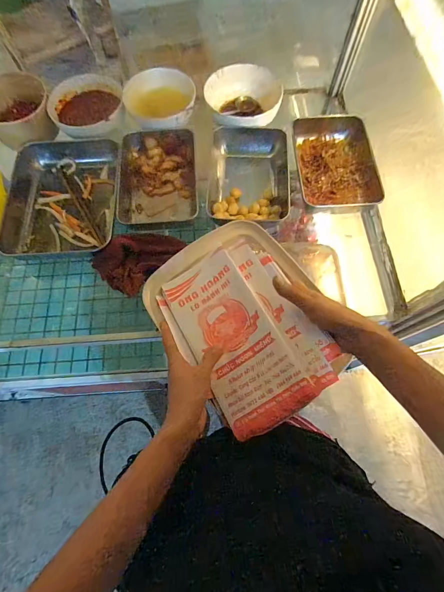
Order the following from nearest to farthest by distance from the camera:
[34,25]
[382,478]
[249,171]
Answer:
[249,171]
[382,478]
[34,25]

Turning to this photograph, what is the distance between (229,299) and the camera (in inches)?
17.83

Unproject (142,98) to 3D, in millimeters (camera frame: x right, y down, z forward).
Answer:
(-160, -395, 612)

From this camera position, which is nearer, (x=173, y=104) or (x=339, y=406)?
(x=173, y=104)

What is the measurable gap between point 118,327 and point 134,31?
1.832 metres

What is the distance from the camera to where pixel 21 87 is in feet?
2.204

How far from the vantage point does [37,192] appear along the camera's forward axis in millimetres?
602

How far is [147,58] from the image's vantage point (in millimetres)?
1858

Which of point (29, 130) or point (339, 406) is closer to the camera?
point (29, 130)

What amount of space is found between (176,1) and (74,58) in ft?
2.502

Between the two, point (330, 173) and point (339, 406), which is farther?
point (339, 406)

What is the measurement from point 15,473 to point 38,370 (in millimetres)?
644

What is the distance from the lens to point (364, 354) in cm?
37.5

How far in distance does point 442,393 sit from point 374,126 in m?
0.609

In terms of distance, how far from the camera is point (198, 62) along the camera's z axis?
2062 mm

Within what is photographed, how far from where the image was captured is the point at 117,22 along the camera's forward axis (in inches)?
64.45

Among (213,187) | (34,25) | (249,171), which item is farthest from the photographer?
(34,25)

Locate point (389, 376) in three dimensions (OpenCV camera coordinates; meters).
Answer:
(0.197, 0.095, 0.359)

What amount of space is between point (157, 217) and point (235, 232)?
17.2 centimetres

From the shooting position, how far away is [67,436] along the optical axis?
1.237 m

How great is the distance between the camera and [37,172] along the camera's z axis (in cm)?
61.6

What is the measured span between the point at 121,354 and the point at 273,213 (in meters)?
0.538

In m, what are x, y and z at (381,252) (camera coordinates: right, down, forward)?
(0.289, -0.079, 0.555)
